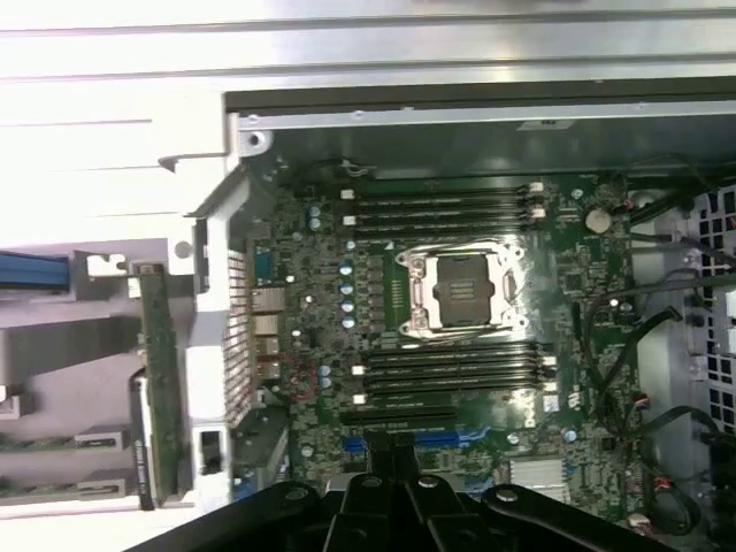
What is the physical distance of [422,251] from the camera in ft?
1.185

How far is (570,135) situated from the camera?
27.0 centimetres

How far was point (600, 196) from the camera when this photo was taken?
368 millimetres

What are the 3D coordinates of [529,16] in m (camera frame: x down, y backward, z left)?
(-0.231, -0.390, -0.141)

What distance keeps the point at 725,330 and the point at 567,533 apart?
0.939 feet

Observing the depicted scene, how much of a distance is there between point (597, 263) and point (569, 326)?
0.183 feet

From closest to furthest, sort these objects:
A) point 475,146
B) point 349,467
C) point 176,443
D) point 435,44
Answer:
point 475,146, point 176,443, point 349,467, point 435,44

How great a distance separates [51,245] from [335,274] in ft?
0.786

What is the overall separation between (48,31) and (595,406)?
0.551 metres

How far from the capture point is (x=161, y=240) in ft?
1.214

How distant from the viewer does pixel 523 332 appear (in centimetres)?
36.3

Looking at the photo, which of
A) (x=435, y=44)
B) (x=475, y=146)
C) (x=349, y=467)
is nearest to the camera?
(x=475, y=146)

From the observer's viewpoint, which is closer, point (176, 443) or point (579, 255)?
point (176, 443)

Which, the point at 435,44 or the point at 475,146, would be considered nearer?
the point at 475,146

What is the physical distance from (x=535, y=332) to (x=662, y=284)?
9.6 centimetres

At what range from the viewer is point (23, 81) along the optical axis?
1.236 ft

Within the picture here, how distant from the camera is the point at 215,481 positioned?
20.8 cm

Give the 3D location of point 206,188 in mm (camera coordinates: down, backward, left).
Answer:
(-44, -214, 76)

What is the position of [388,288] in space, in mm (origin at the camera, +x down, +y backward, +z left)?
(5, -363, -17)

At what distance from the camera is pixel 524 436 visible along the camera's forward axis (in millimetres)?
362

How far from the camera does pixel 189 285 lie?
36.8cm

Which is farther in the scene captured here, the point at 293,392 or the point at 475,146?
the point at 293,392

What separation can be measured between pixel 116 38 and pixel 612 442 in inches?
20.88
